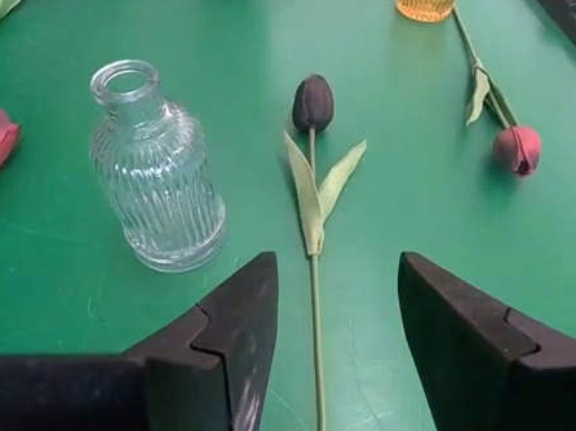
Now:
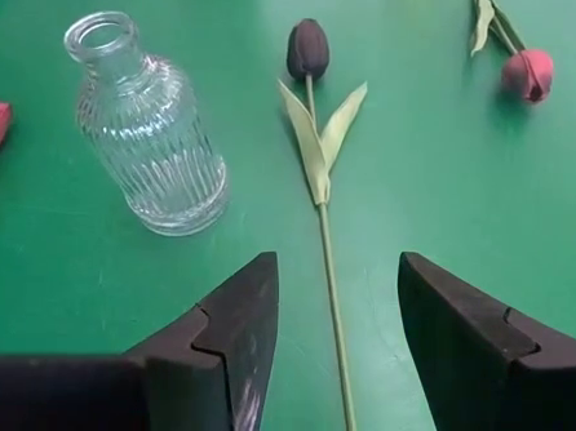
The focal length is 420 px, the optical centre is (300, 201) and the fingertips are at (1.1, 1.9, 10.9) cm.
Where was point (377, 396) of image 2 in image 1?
out of view
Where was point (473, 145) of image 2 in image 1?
[462, 210]
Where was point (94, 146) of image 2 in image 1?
[103, 179]
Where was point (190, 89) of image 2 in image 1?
[201, 135]
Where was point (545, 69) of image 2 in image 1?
[534, 146]
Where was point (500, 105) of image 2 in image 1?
[490, 174]
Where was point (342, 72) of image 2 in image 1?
[344, 128]
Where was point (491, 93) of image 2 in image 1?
[482, 162]
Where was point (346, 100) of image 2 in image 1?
[346, 155]
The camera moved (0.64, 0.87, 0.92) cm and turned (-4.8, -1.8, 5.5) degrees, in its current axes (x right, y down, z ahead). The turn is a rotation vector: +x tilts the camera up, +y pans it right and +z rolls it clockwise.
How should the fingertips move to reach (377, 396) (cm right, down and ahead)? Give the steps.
In image 1: out of view, so can't triangulate
Estimated depth: about 21.1 cm
Right of the camera = (x - centre x) * depth / focal length = (377 - 300) * 21.1 / 420 = 3.9 cm
Down from the camera = (y - centre y) * depth / focal length = (396 - 201) * 21.1 / 420 = 9.8 cm
From the fingertips = (right, down, depth) - fingertips = (3.9, 9.8, 21.1) - (1.1, 1.9, 10.9) = (2.8, 7.9, 10.2) cm
Between the fingers? no
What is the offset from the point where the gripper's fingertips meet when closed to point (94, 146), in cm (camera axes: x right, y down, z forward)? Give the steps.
In image 1: (103, 179)
Lens distortion: small
Without the rotation = (103, 179) rotated by (4.8, 1.8, -5.5) degrees = (115, 162)
Parallax in x = 115 - 94 = 21 px
Pixels from centre = 115 - 300 = -185 px
Depth = (focal length * move right - pixels from centre * move ahead) / parallax = (420 * 0.64 - (-185) * 0.92) / 21 = (268.8 - (-170.2)) / 21 = 439 / 21 = 20.9 cm
Right of the camera = (x - centre x) * depth / focal length = (94 - 300) * 20.9 / 420 = -10.3 cm
Down from the camera = (y - centre y) * depth / focal length = (146 - 201) * 20.9 / 420 = -2.7 cm
From the fingertips = (right, down, depth) - fingertips = (-10.3, -2.7, 20.9) - (1.1, 1.9, 10.9) = (-11.4, -4.6, 10.0) cm
Between the fingers? no
